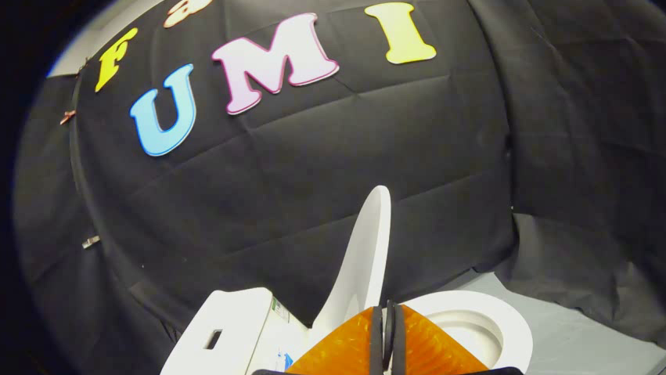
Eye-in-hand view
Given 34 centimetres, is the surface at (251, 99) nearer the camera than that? no
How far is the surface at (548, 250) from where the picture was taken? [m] 0.671 metres
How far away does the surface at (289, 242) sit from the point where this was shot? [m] 0.803 metres
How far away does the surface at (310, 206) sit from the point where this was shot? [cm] 77.1 centimetres
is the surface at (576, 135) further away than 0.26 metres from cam yes
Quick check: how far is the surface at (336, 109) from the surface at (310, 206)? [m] 0.334 metres
